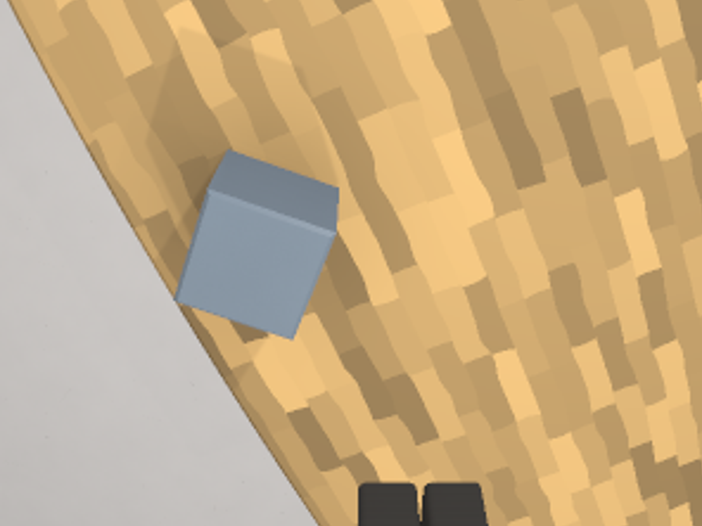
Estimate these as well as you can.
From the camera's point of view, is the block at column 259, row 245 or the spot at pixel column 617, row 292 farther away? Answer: The spot at pixel column 617, row 292.
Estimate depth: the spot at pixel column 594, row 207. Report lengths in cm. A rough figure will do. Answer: Approximately 24 centimeters.
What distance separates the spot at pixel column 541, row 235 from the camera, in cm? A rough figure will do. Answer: Approximately 24 centimeters.
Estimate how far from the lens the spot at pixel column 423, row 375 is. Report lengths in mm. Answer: Approximately 266 millimeters.
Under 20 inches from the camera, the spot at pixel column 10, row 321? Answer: No.
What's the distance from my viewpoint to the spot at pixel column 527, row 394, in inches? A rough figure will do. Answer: Approximately 11 inches.
